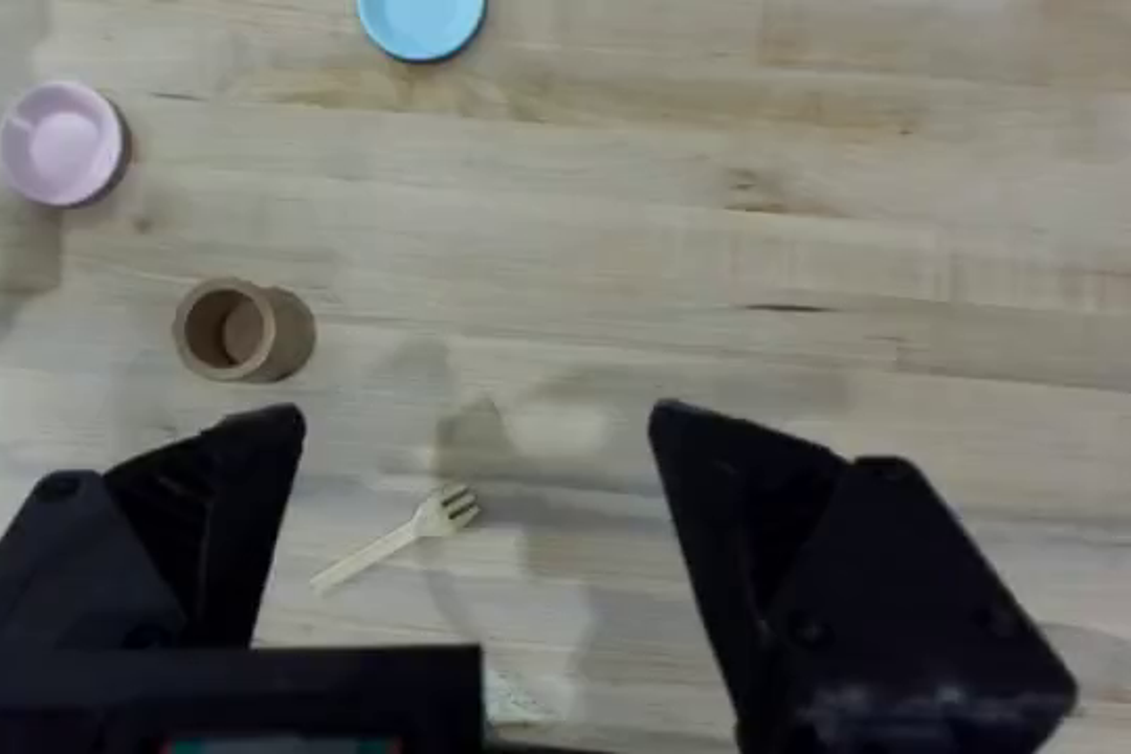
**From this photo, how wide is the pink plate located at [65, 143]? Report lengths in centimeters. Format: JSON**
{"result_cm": 8.4}

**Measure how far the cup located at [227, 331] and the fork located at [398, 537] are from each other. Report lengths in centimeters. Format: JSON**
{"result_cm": 16.2}

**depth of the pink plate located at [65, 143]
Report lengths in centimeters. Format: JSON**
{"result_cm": 48.5}

